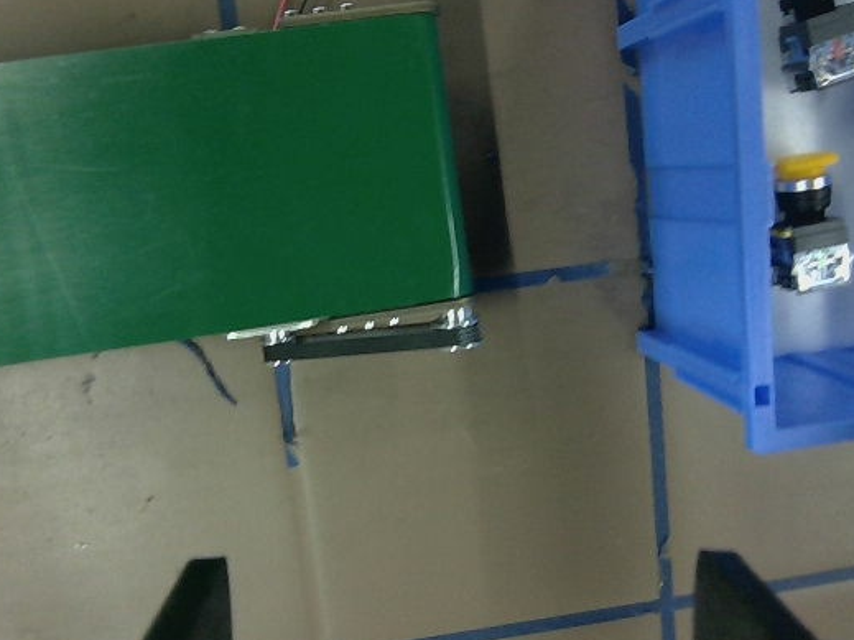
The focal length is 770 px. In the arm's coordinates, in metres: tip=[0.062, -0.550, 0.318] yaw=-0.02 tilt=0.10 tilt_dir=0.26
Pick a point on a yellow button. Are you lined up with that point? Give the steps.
Yellow button: pixel (805, 165)
Where the gripper would land: (373, 346)
Error right in the picture ≈ 0.256 m
Error up in the picture ≈ 0.105 m
Picture right, in the arm's axes = (cos(yaw), sin(yaw)) = (cos(-0.02), sin(-0.02)) = (1.000, -0.020)
Picture up, in the arm's axes = (-sin(yaw), cos(yaw)) = (0.020, 1.000)
Move = error right · picture right + error up · picture up = 0.256 · (1.000, -0.020) + 0.105 · (0.020, 1.000) = (0.258, 0.100) m
New position = tip + move = (0.062, -0.550) + (0.258, 0.100) = (0.320, -0.450) m
Distance to move = √(0.258² + 0.100²) = 0.277 m
Lined up (within 0.02 m)? 0.277 ≥ 0.02, so no
